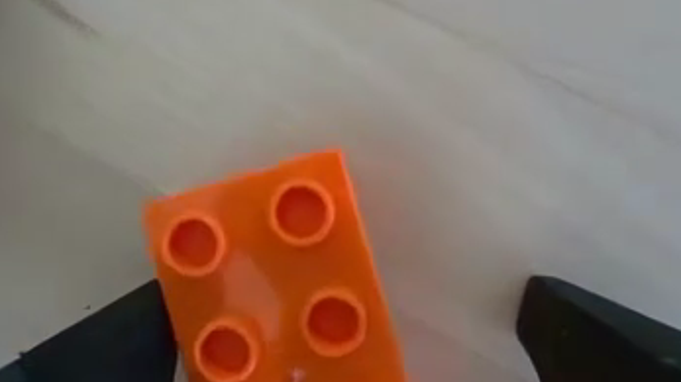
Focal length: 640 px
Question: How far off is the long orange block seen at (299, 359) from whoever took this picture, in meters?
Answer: Maybe 0.088 meters.

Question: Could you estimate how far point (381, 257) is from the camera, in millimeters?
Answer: 104 millimeters from the camera.

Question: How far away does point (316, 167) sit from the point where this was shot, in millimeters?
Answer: Close to 90 millimeters.

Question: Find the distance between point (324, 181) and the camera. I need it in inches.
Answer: About 3.5 inches from the camera.

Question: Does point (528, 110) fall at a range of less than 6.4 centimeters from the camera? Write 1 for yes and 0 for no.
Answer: 0

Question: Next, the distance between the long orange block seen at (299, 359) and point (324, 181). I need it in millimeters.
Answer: Roughly 25 millimeters in a straight line.

